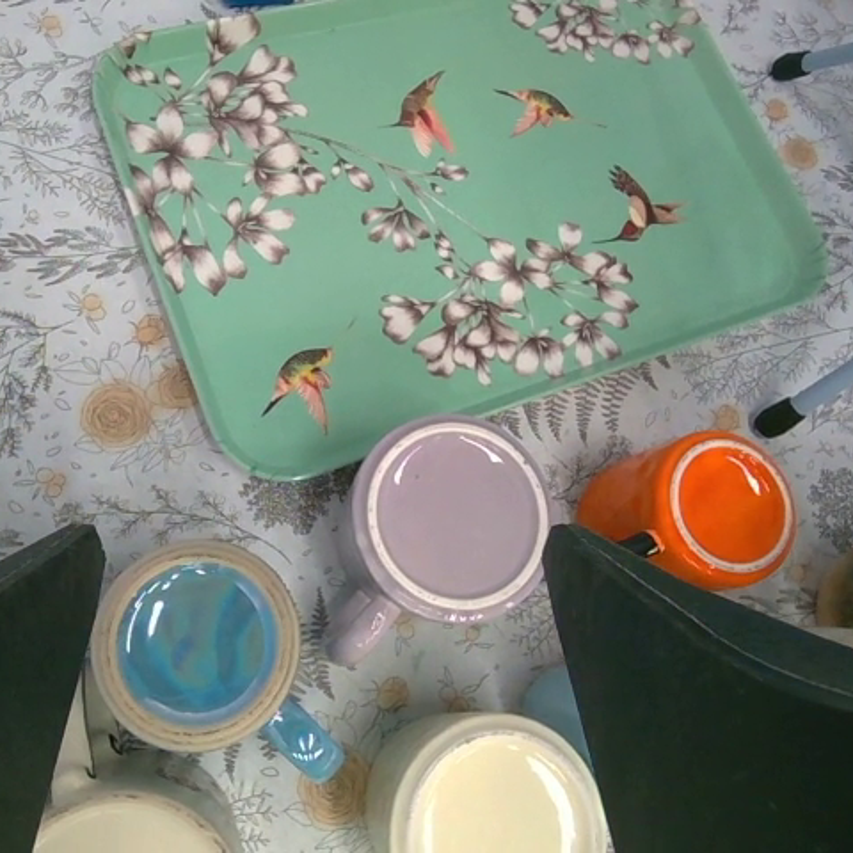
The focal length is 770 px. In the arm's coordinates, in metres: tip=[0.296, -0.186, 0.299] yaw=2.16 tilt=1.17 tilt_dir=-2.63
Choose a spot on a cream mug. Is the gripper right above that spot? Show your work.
Cream mug: pixel (478, 782)
Where the gripper would land: (258, 598)
Offset right in the picture ≈ 0.103 m
Offset up in the picture ≈ -0.077 m
Picture right, in the arm's axes = (cos(yaw), sin(yaw)) = (cos(2.16), sin(2.16)) = (-0.556, 0.831)
Picture up, in the arm's axes = (-sin(yaw), cos(yaw)) = (-0.831, -0.556)
Move = offset right × picture right + offset up × picture up = 0.103 × (-0.556, 0.831) + (-0.077) × (-0.831, -0.556) = (0.007, 0.128) m
Goal = tip + move = (0.296, -0.186) + (0.007, 0.128) = (0.303, -0.058) m
Distance to move = √(0.007² + 0.128²) = 0.128 m
Lined up (within 0.02 m)? 0.128 ≥ 0.02, so no
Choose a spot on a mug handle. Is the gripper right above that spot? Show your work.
Mug handle: pixel (295, 736)
Where the gripper would land: (258, 598)
Offset right in the picture ≈ 0.019 m
Offset up in the picture ≈ -0.056 m
Picture right, in the arm's axes = (cos(yaw), sin(yaw)) = (cos(2.16), sin(2.16)) = (-0.556, 0.831)
Picture up, in the arm's axes = (-sin(yaw), cos(yaw)) = (-0.831, -0.556)
Move = offset right × picture right + offset up × picture up = 0.019 × (-0.556, 0.831) + (-0.056) × (-0.831, -0.556) = (0.036, 0.047) m
Goal = tip + move = (0.296, -0.186) + (0.036, 0.047) = (0.332, -0.139) m
Distance to move = √(0.036² + 0.047²) = 0.059 m
Lined up (within 0.02 m)? 0.059 ≥ 0.02, so no
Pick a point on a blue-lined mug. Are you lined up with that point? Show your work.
Blue-lined mug: pixel (196, 621)
Where the gripper would land: (258, 598)
Offset right in the picture ≈ -0.025 m
Offset up in the picture ≈ -0.010 m
Picture right, in the arm's axes = (cos(yaw), sin(yaw)) = (cos(2.16), sin(2.16)) = (-0.556, 0.831)
Picture up, in the arm's axes = (-sin(yaw), cos(yaw)) = (-0.831, -0.556)
Move = offset right × picture right + offset up × picture up = -0.025 × (-0.556, 0.831) + (-0.010) × (-0.831, -0.556) = (0.022, -0.015) m
Goal = tip + move = (0.296, -0.186) + (0.022, -0.015) = (0.318, -0.201) m
Distance to move = √(0.022² + (-0.015)²) = 0.027 m
Lined up (within 0.02 m)? 0.027 ≥ 0.02, so no
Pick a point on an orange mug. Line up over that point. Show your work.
Orange mug: pixel (699, 493)
Where the gripper would land: (258, 598)
Offset right in the picture ≈ 0.228 m
Offset up in the picture ≈ 0.058 m
Picture right, in the arm's axes = (cos(yaw), sin(yaw)) = (cos(2.16), sin(2.16)) = (-0.556, 0.831)
Picture up, in the arm's axes = (-sin(yaw), cos(yaw)) = (-0.831, -0.556)
Move = offset right × picture right + offset up × picture up = 0.228 × (-0.556, 0.831) + 0.058 × (-0.831, -0.556) = (-0.175, 0.157) m
Goal = tip + move = (0.296, -0.186) + (-0.175, 0.157) = (0.121, -0.029) m
Distance to move = √((-0.175)² + 0.157²) = 0.235 m
Lined up already (within 0.02 m)? 0.235 ≥ 0.02, so no
